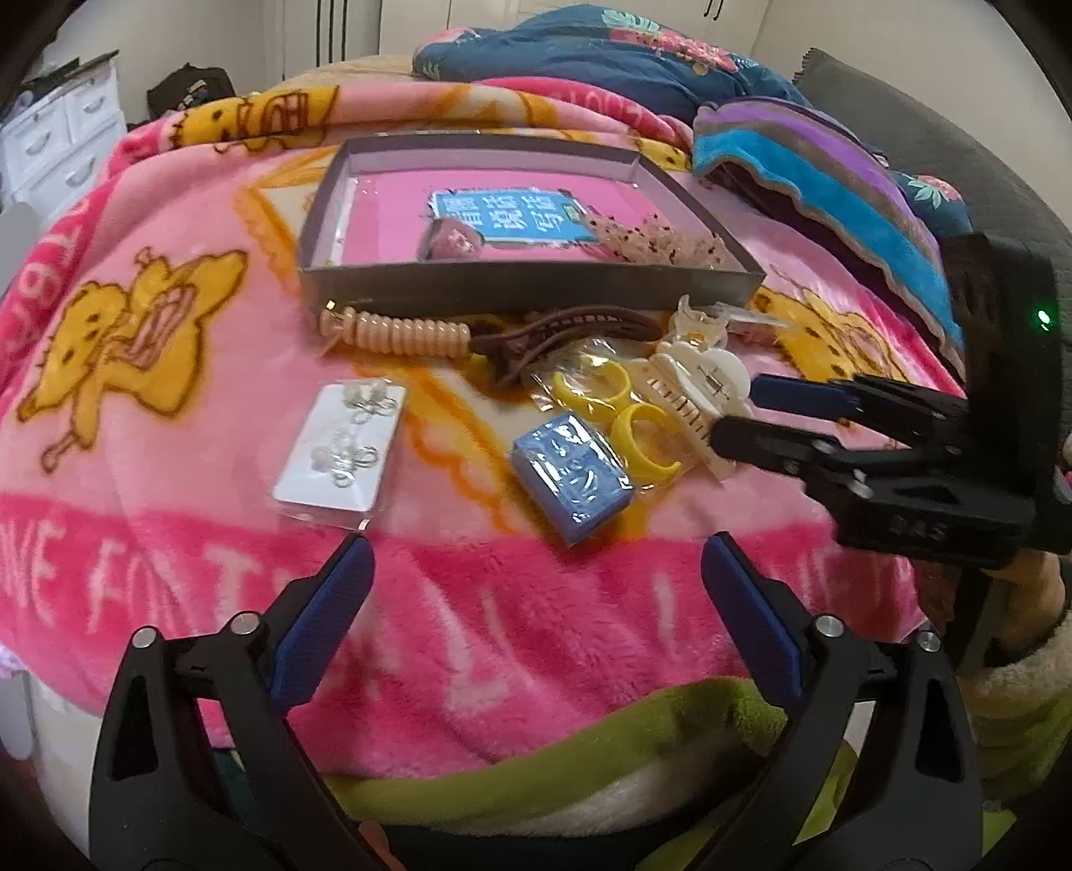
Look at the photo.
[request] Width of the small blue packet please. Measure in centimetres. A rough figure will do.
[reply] 3 cm
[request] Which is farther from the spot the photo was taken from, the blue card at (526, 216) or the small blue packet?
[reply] The blue card
